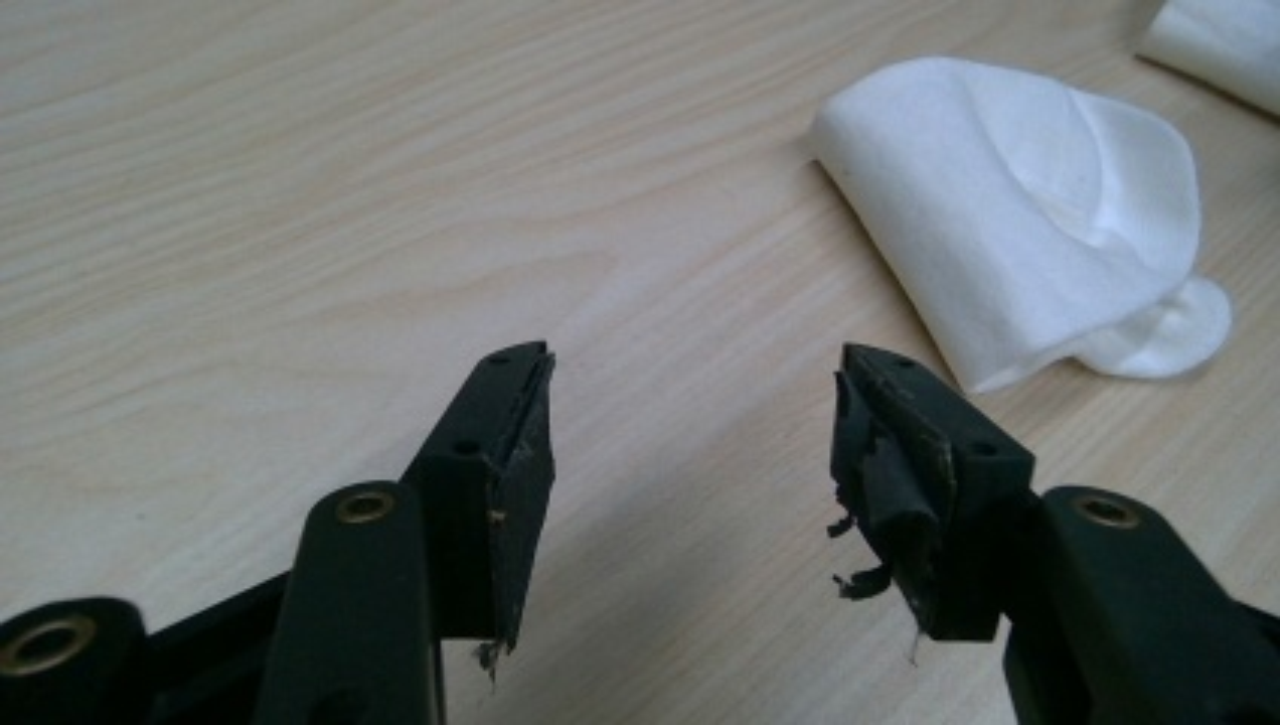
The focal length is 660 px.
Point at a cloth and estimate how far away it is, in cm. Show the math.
Position in the image: (1015, 182)
Edge pixels: (944, 59), (1144, 376)
Size in pixels = √((1144 − 944)² + (376 − 59)²) = 375 px
Physical size ≈ 9.4 cm
Depth = focal length × physical size ÷ size in pixels = 660 × 9.4 ÷ 375 = 16.5 cm
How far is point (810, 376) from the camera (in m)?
0.149
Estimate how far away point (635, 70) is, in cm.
19.7
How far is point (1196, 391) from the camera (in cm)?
16.0
